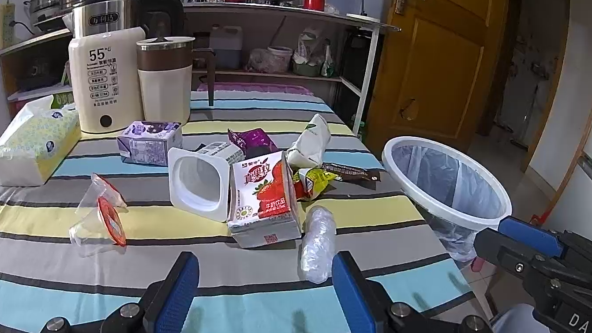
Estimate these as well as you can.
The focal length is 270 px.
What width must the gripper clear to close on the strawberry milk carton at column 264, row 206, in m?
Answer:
0.052m
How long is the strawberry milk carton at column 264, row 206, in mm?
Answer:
78mm
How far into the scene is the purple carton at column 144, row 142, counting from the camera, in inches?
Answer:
11.6in
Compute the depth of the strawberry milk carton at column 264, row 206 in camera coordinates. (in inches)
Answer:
8.2in
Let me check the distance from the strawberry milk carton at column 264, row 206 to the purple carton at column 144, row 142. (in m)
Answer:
0.179m
